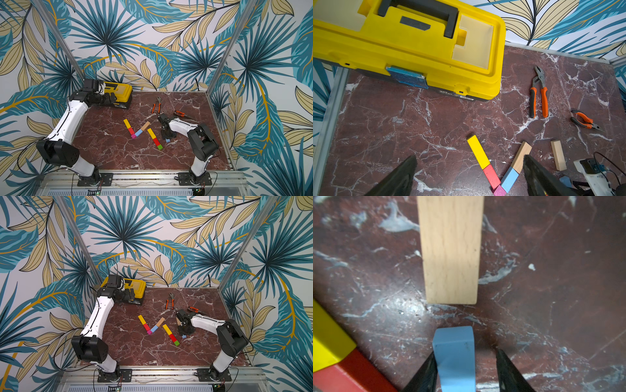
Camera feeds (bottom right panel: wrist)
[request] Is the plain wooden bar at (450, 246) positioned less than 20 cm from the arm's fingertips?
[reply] yes
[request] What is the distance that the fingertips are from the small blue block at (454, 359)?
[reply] 0.019 m
